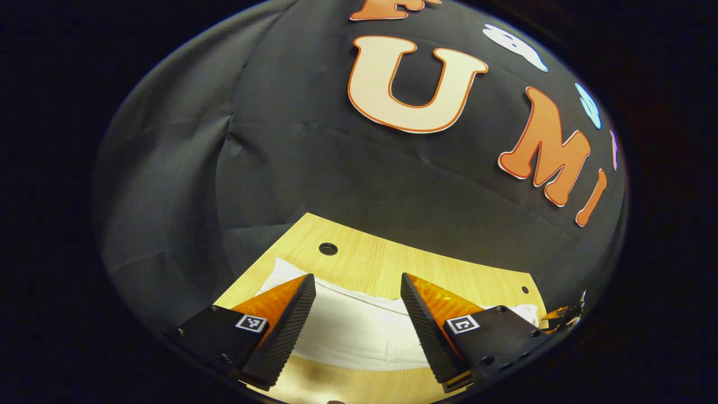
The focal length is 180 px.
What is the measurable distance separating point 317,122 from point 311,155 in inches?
4.19

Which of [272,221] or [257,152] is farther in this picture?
[272,221]

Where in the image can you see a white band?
[359,325]

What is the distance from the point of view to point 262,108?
34.8 centimetres

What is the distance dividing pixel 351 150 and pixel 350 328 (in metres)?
0.462

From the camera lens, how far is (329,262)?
44.1cm

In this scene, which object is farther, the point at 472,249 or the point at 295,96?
the point at 472,249

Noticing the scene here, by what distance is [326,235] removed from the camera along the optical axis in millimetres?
541

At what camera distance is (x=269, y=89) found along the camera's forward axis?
0.320 metres

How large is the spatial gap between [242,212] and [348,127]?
42.1 centimetres

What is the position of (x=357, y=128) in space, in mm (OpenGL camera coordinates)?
(-5, 217, -400)

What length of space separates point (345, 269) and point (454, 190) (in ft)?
1.205

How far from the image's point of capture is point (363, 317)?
0.300m

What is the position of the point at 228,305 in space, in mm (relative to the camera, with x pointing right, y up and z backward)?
(-263, -226, -235)

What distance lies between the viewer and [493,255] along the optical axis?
20.12 inches

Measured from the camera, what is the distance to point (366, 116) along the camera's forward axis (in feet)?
1.218

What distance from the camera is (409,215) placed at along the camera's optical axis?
50.8 cm

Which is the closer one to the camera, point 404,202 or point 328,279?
point 328,279
